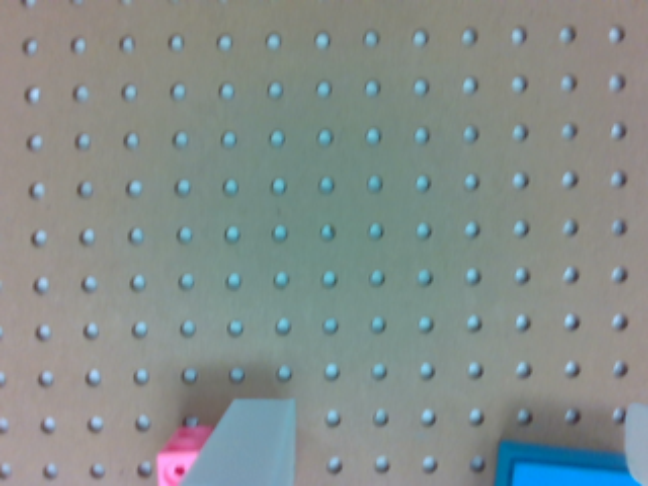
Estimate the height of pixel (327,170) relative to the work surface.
0.0cm
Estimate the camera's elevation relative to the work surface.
32.7cm
